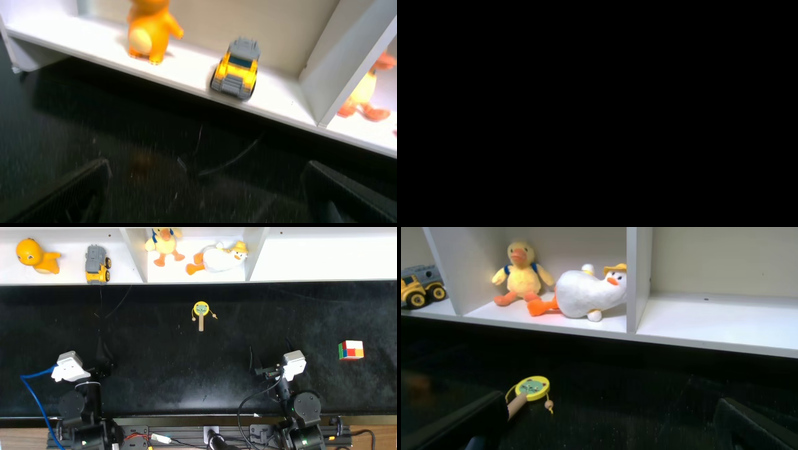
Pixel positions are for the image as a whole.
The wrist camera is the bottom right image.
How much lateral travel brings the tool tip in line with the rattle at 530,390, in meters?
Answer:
left by 0.126 meters
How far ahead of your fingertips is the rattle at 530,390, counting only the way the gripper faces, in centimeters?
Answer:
17.1 centimeters
